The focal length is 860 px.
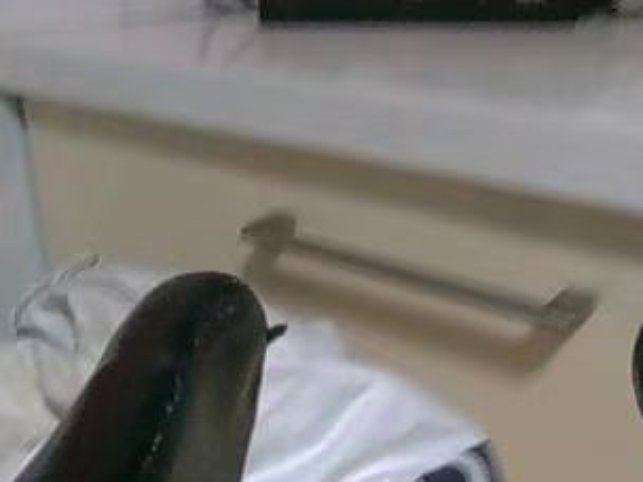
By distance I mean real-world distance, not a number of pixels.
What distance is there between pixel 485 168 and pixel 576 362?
0.318 ft

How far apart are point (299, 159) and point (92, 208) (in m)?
0.21

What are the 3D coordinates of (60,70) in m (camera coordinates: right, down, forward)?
(-0.167, -0.110, 0.571)

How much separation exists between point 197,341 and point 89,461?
0.02 m

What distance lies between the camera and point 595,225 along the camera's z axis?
13.85 inches

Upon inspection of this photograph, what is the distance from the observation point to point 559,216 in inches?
14.27

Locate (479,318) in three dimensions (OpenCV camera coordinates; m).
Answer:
(0.076, 0.037, 0.409)

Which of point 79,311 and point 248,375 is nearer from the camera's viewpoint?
point 248,375

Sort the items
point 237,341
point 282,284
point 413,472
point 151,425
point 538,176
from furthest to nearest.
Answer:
point 282,284
point 538,176
point 413,472
point 237,341
point 151,425

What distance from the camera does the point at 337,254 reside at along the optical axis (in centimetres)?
44.7

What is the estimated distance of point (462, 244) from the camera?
0.41 metres

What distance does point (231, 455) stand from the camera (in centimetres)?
8.7

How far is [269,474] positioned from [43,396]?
0.353 feet

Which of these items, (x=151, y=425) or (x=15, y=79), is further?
(x=15, y=79)

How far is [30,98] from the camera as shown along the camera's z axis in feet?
1.91

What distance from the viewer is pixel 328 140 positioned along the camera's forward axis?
1.446 feet

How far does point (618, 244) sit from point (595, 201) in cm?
2.0

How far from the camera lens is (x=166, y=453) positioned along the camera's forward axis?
67mm

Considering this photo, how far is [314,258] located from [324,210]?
2.7 centimetres

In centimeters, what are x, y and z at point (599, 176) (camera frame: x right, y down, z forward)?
(11.4, -2.6, 34.4)

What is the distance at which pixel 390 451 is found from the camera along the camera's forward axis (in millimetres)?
252

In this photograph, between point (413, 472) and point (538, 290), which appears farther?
point (538, 290)

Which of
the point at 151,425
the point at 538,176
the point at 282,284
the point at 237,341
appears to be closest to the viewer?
the point at 151,425
